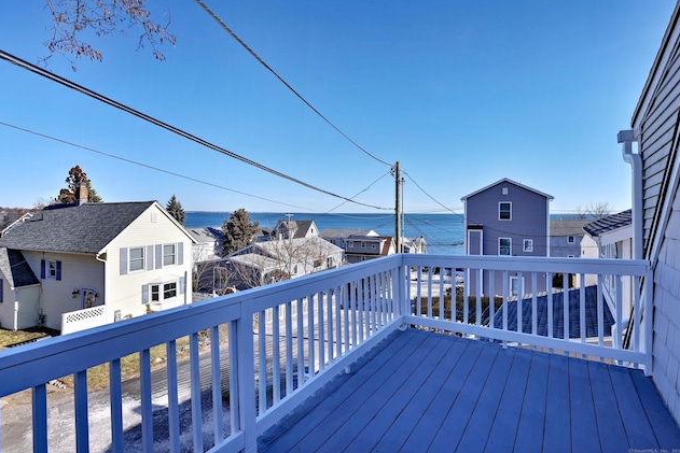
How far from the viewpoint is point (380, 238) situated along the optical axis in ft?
65.5

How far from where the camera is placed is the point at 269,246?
498 inches

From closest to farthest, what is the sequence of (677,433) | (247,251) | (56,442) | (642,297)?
1. (56,442)
2. (677,433)
3. (642,297)
4. (247,251)

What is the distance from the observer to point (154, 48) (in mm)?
2537

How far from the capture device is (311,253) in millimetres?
13692

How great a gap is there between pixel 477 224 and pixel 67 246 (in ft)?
45.5

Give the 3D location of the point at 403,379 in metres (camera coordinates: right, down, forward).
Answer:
(0.46, 1.12, 2.46)

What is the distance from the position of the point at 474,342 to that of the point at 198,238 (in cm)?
335

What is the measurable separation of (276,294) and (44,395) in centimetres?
100

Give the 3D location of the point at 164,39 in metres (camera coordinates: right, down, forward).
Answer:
(-1.30, -1.38, 2.48)

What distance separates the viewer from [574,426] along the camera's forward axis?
1.88 meters

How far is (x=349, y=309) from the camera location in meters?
2.98

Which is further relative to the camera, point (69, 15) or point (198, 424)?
point (69, 15)

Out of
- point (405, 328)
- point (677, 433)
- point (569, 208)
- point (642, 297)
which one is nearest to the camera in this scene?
point (677, 433)

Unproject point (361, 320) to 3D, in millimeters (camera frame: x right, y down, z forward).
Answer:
(181, 790, 2834)

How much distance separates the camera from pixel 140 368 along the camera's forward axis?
1.17 m

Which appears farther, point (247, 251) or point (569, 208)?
point (569, 208)

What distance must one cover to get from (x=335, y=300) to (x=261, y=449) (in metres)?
1.00

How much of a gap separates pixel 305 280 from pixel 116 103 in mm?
1596

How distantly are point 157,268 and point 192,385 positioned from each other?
8.01 ft

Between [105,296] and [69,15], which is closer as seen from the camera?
[69,15]

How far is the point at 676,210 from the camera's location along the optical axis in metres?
2.11

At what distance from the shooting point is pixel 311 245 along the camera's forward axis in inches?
567
